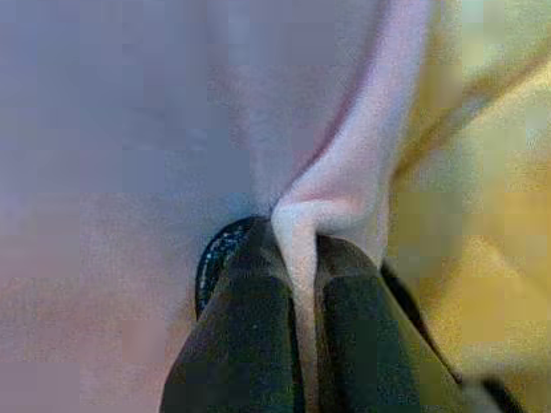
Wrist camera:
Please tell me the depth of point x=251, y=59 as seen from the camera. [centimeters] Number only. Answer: 9.1
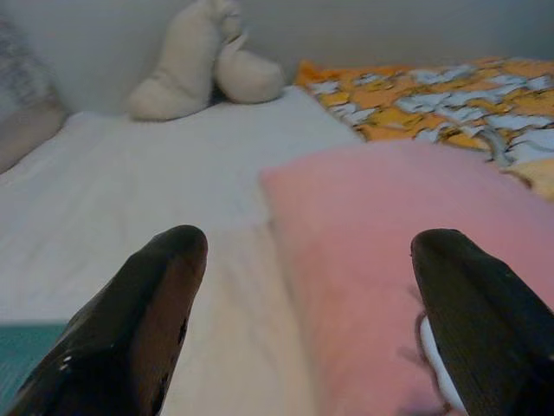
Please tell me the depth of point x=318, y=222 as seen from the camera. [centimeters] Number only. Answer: 30.0
